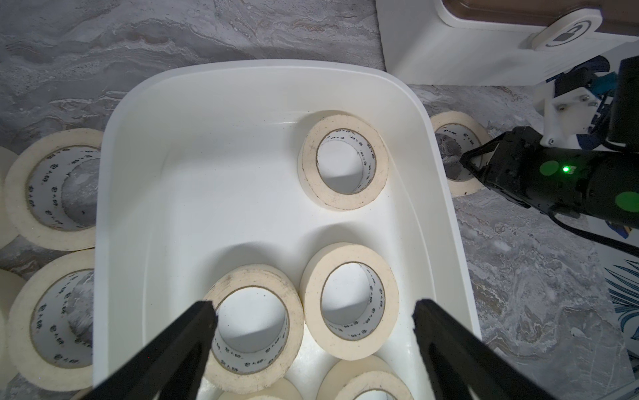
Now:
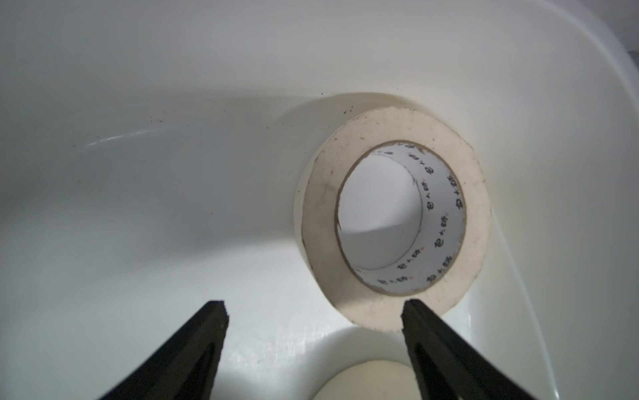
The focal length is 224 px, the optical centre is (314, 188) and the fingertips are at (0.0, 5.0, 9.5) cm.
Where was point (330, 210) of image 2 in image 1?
[314, 157]
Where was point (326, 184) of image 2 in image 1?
[311, 146]
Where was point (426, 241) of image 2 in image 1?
[363, 179]
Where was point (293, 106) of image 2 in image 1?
[296, 118]
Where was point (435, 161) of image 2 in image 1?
[360, 137]
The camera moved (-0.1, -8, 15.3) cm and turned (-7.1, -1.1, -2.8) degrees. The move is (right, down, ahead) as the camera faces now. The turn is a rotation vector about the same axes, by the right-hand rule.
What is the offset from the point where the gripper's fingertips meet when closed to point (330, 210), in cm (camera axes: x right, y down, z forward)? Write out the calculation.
In image 1: (314, 157)
Lens distortion: small, but non-square pixels can throw off triangulation
Depth ≈ 11.5 cm
Right of the camera = (x - centre x) · depth / focal length = (330 - 314) · 11.5 / 224 = 0.8 cm
Down from the camera = (y - centre y) · depth / focal length = (210 - 188) · 11.5 / 224 = 1.1 cm
Offset = (right, down, depth) - fingertips = (0.8, 1.1, 11.5) - (0.0, 5.0, 9.5) = (0.8, -3.9, 2.0) cm
Is that point where the fingertips would close? no
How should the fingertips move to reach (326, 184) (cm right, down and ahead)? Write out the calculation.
In image 1: (311, 146)
Lens distortion: small, but non-square pixels can throw off triangulation
Depth ≈ 11.5 cm
Right of the camera = (x - centre x) · depth / focal length = (326 - 314) · 11.5 / 224 = 0.6 cm
Down from the camera = (y - centre y) · depth / focal length = (184 - 188) · 11.5 / 224 = -0.2 cm
Offset = (right, down, depth) - fingertips = (0.6, -0.2, 11.5) - (0.0, 5.0, 9.5) = (0.6, -5.2, 2.0) cm
Is that point where the fingertips would close? no
